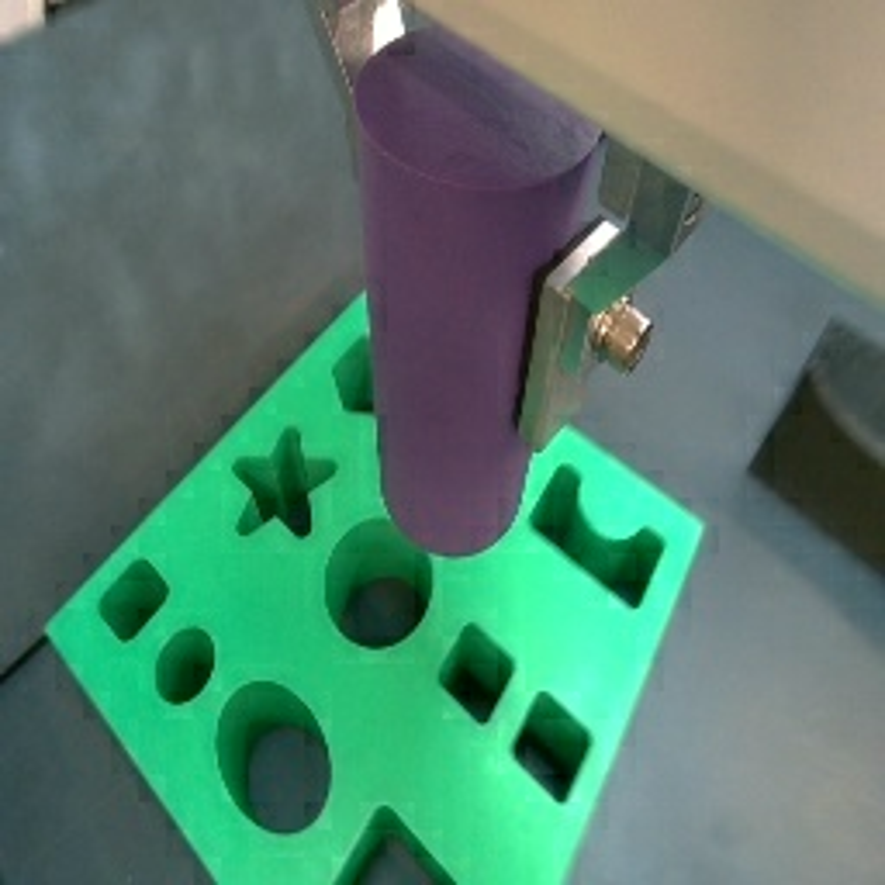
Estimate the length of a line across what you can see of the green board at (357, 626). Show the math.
True size ≈ 23.2 cm
Edge pixels: (173, 494), (596, 799)
Size in pixels = √((596 - 173)² + (799 - 494)²) = 521 px
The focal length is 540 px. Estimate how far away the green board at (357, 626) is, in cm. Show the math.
Distance = focal length × true size / size in pixels = 540 × 23.2 / 521 = 24.0 cm
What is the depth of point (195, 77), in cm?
33.3
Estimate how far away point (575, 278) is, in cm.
10.5
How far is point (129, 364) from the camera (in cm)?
31.9
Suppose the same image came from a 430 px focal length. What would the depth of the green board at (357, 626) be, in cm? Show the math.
Distance = focal length × true size / size in pixels = 430 × 23.2 / 521 = 19.1 cm
